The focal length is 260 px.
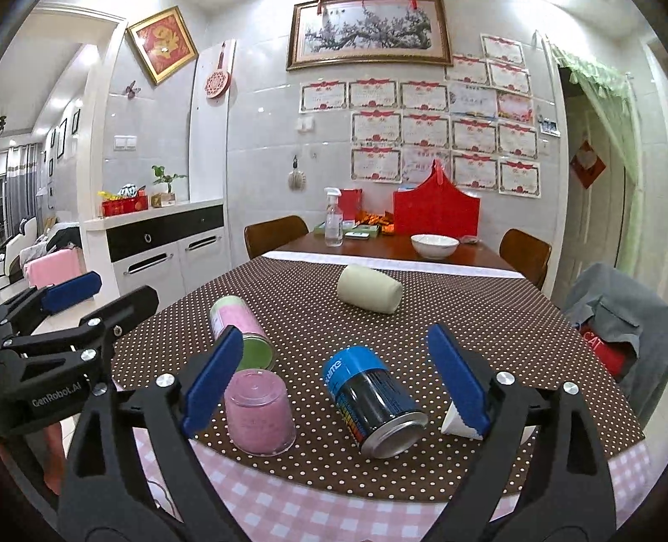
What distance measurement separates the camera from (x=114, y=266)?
84.9 cm

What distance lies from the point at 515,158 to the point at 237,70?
1.84 metres

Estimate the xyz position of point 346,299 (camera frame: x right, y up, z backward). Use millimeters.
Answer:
(24, -54, -491)

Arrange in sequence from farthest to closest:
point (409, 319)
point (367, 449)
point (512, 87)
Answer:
point (512, 87), point (409, 319), point (367, 449)

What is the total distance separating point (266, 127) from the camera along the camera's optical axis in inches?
54.63

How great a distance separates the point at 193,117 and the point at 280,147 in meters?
0.80

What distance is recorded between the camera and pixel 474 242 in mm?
1037

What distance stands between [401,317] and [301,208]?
116.5 centimetres

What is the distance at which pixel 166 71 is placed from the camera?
1.08 metres

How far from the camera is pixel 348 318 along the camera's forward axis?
1.517ft

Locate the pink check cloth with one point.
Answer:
(316, 514)

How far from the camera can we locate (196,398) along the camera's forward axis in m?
0.07

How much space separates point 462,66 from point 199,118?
1.75 meters

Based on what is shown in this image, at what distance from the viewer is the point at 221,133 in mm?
1449

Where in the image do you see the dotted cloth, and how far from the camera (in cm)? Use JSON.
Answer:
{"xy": [482, 316], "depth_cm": 44.9}

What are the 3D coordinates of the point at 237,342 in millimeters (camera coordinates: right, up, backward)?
(-43, -32, -107)

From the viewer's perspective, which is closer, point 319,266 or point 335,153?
point 319,266

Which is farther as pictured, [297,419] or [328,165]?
[328,165]

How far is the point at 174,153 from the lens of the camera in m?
1.42
